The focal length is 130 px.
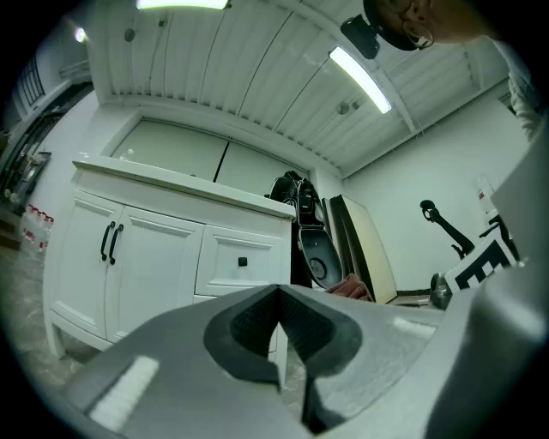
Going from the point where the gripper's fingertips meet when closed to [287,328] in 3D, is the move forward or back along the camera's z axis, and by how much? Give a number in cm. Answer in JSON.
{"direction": "back", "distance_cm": 2.1}

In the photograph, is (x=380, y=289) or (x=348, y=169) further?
(x=348, y=169)

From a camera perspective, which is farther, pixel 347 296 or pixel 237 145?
pixel 237 145

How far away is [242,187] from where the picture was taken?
75.05 inches

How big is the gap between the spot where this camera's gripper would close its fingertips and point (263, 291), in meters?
0.024

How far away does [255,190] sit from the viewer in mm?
1996

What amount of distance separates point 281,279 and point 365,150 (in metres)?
2.985

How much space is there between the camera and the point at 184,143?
1.620m

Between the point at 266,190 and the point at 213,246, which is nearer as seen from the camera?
the point at 213,246

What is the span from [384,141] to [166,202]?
127.84 inches

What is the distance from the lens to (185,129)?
168.5cm

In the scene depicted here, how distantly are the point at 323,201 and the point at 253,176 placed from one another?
49.80 inches

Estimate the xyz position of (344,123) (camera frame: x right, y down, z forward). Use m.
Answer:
(1.167, -1.654, 1.735)

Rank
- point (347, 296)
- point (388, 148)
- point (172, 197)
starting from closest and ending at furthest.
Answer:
point (347, 296)
point (172, 197)
point (388, 148)

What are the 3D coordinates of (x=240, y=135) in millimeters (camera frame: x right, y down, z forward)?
(-613, -1496, 1985)

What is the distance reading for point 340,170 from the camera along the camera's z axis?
2815 mm

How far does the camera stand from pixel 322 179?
97.05 inches

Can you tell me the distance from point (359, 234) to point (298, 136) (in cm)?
202.8

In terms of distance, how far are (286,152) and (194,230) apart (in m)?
2.375

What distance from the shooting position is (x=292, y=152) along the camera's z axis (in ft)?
7.513

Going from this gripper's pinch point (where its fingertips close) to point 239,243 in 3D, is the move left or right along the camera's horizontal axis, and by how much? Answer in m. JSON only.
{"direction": "left", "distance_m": 0.133}

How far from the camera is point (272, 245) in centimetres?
49.3

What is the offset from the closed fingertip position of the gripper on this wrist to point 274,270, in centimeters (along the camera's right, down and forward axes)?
(-1.1, 13.9, 36.2)

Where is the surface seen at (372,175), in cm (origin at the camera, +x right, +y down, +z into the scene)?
(202.9, -94.0, 225.2)

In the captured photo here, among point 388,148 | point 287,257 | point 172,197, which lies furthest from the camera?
point 388,148

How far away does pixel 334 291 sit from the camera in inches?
5.57

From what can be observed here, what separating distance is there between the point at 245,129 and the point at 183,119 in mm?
1133
